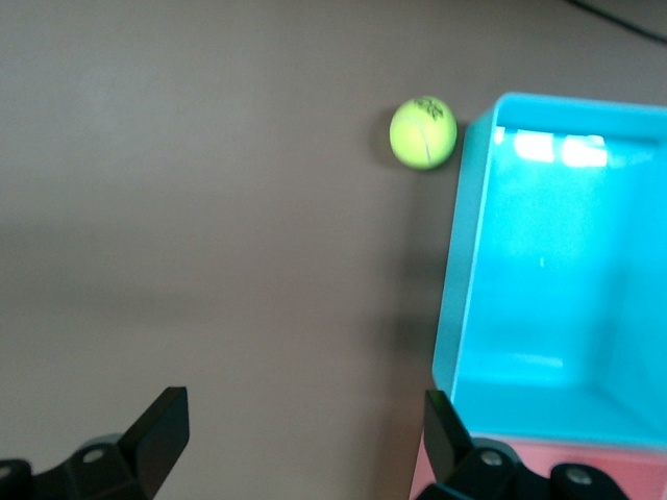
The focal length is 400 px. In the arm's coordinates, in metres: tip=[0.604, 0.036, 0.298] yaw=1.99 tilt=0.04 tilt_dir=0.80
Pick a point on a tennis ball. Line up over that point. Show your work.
Tennis ball: pixel (423, 133)
Spot straight below the gripper: (319, 262)
Gap right in the picture ≈ 0.102 m
Gap up in the picture ≈ 0.135 m
Picture right, in the arm's axes = (cos(yaw), sin(yaw)) = (cos(1.99), sin(1.99)) = (-0.407, 0.913)
Picture up, in the arm's axes = (-sin(yaw), cos(yaw)) = (-0.913, -0.407)
Move = gap right × picture right + gap up × picture up = 0.102 × (-0.407, 0.913) + 0.135 × (-0.913, -0.407) = (-0.165, 0.038) m
Target = tip + move = (0.604, 0.036) + (-0.165, 0.038) = (0.439, 0.074) m
Distance to move = √((-0.165)² + 0.038²) = 0.169 m
Lined up before the move (within 0.02 m)? 0.169 ≥ 0.02, so no
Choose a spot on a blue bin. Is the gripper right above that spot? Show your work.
Blue bin: pixel (563, 293)
Spot straight below the gripper: (319, 262)
Gap right in the picture ≈ 0.292 m
Gap up in the picture ≈ -0.043 m
Picture right, in the arm's axes = (cos(yaw), sin(yaw)) = (cos(1.99), sin(1.99)) = (-0.407, 0.913)
Picture up, in the arm's axes = (-sin(yaw), cos(yaw)) = (-0.913, -0.407)
Move = gap right × picture right + gap up × picture up = 0.292 × (-0.407, 0.913) + (-0.043) × (-0.913, -0.407) = (-0.080, 0.284) m
Target = tip + move = (0.604, 0.036) + (-0.080, 0.284) = (0.524, 0.320) m
Distance to move = √((-0.080)² + 0.284²) = 0.295 m
Lined up (within 0.02 m)? 0.295 ≥ 0.02, so no
